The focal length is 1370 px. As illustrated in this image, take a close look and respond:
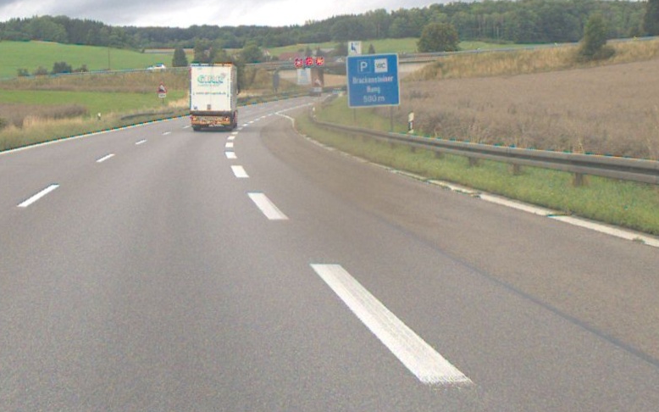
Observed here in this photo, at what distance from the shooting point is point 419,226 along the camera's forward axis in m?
18.4

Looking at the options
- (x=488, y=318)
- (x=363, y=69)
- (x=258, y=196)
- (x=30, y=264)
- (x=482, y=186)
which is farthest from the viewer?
(x=363, y=69)

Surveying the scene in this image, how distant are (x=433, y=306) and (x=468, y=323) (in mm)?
918

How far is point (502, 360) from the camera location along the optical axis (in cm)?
875

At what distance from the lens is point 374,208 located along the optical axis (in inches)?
854

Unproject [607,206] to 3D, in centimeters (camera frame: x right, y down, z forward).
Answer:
(383, -1, 1950)

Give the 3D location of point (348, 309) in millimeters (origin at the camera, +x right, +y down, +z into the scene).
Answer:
(140, 761, 10765)

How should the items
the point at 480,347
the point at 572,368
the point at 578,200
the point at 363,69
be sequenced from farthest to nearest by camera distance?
the point at 363,69 → the point at 578,200 → the point at 480,347 → the point at 572,368

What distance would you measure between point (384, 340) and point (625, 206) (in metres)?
10.6

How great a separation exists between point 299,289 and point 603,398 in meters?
4.61

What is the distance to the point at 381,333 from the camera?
971 cm

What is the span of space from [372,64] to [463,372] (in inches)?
2303

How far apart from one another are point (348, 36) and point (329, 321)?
5657cm

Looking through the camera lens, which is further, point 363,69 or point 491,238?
point 363,69

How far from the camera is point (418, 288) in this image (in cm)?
1212

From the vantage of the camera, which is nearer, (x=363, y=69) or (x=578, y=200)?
(x=578, y=200)

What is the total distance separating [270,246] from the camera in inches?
611

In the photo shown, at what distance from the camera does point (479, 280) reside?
41.8 feet

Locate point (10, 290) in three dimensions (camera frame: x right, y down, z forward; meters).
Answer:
(-2.66, 0.68, 11.31)

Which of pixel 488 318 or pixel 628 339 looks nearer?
pixel 628 339

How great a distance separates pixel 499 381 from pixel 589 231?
32.6 ft

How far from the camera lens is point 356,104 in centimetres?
6654

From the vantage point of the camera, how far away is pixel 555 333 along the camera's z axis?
9.88 meters
